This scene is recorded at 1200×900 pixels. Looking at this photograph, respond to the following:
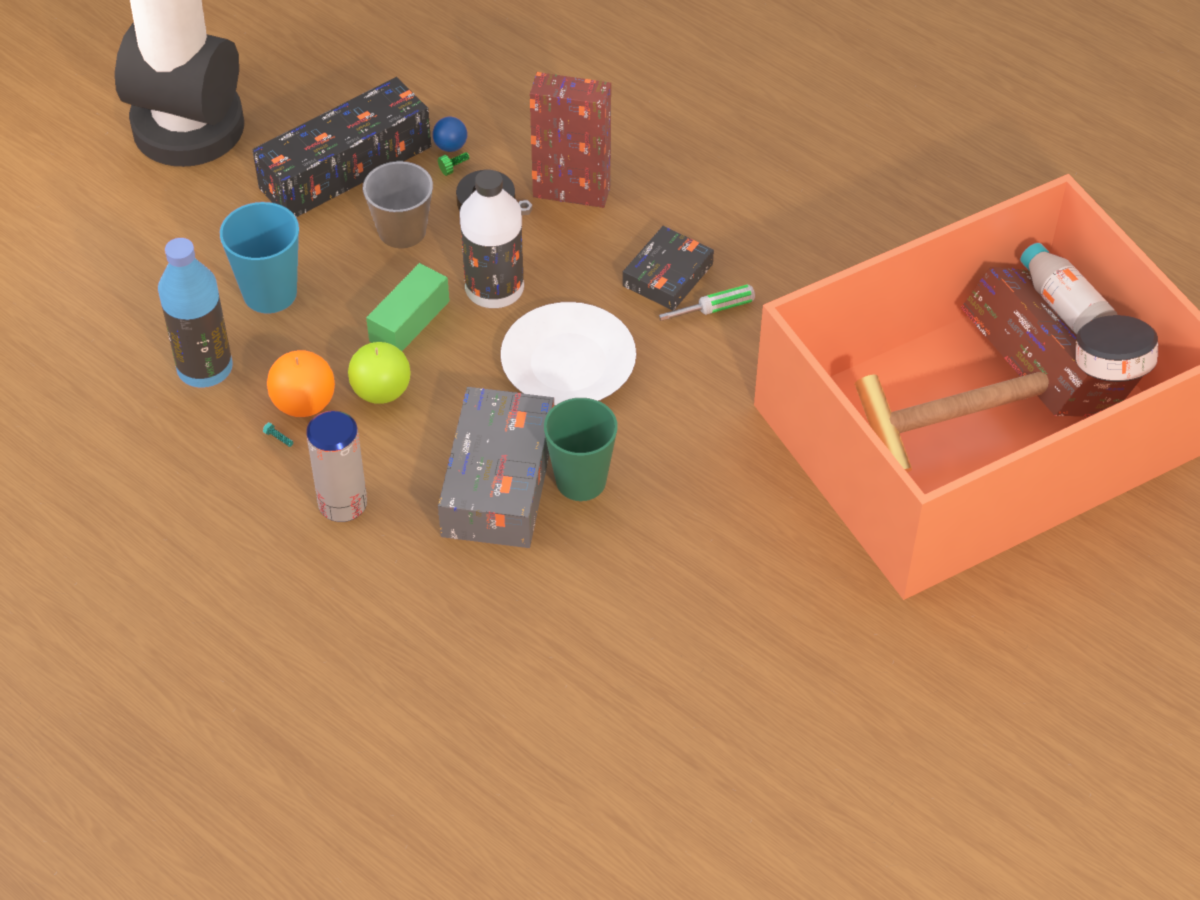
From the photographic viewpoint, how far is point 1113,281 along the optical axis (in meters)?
2.485

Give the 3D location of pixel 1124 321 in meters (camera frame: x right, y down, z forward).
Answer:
(0.563, -0.138, 2.405)

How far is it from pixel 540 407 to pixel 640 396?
0.139m

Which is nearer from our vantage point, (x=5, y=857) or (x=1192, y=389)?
(x=5, y=857)

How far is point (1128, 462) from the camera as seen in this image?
94.07 inches

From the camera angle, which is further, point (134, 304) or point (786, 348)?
point (134, 304)

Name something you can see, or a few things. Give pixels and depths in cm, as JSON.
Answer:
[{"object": "ball", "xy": [449, 134], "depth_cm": 272.2}, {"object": "can", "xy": [1116, 348], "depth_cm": 236.5}]

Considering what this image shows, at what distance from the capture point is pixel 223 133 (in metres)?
2.726

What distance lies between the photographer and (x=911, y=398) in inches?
99.01

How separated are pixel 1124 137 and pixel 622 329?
27.79 inches

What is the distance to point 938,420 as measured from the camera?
7.919 ft

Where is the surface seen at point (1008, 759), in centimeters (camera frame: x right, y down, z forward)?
(40.8, 30.9, 223.7)

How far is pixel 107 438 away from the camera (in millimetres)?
2482

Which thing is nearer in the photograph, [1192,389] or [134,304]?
[1192,389]

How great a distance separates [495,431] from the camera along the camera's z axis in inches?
95.10

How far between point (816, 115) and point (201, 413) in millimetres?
860

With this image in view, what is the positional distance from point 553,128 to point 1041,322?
60.8 centimetres

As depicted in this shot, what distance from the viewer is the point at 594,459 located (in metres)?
2.359
